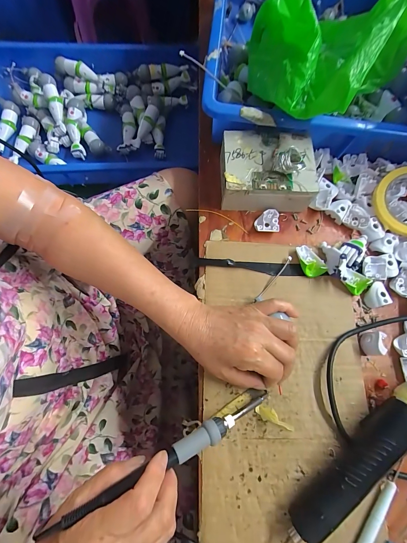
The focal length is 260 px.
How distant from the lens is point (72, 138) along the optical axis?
0.61 metres

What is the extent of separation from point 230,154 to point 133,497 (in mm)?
363

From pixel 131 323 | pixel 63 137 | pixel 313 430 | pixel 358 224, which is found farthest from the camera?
pixel 63 137

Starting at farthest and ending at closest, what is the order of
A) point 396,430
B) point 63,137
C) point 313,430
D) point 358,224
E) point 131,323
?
point 63,137
point 131,323
point 358,224
point 313,430
point 396,430

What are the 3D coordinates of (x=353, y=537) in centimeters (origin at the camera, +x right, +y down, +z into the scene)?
(15.1, 26.7, 26.2)

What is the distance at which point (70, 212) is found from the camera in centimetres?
27.3

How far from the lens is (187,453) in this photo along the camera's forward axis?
0.24 m

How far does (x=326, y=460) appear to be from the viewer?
0.28 metres

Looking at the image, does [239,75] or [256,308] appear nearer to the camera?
[256,308]

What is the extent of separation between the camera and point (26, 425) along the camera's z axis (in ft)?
1.01

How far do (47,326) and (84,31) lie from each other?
1405mm

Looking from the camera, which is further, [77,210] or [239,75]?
[239,75]

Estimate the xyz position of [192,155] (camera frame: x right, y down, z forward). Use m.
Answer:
(-0.025, -0.266, 0.600)

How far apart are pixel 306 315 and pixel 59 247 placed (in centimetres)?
30.1

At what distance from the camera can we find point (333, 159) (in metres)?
0.40

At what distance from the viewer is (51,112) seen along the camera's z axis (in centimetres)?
60.9

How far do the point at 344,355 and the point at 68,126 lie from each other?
0.71 m

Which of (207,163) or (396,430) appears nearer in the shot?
(396,430)

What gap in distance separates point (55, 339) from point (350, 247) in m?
0.41

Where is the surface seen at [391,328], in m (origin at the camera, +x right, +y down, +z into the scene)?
(0.242, 0.073, 0.336)

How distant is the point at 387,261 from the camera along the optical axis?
1.144 feet

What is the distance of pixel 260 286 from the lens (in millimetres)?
340

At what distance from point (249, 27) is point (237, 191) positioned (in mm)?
386
